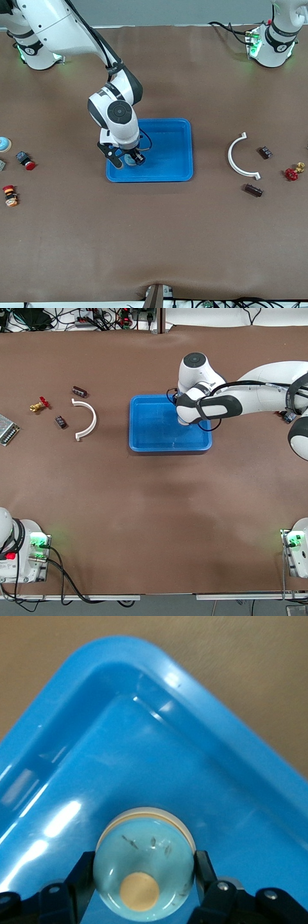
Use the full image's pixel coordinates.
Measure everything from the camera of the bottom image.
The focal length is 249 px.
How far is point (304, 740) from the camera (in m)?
0.163
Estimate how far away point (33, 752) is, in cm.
13.1
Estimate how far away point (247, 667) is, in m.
0.158
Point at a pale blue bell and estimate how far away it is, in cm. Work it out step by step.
Position in the image: (145, 858)
Edge pixels: (94, 861), (194, 867)
Apparent size = √((194 − 94)² + (867 − 861)²) = 100 px
Real size ≈ 5.4 cm
Depth = focal length × real size / apparent size = 249 × 5.4 / 100 = 13.4 cm
